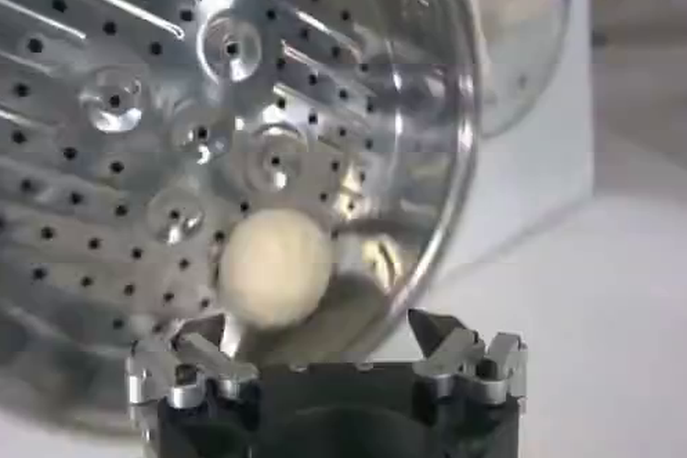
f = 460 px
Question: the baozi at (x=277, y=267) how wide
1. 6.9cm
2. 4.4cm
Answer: 1.

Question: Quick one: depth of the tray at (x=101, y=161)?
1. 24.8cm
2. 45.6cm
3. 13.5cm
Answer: 1.

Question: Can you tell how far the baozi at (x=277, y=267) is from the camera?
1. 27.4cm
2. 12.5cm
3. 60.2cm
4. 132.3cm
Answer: 1.

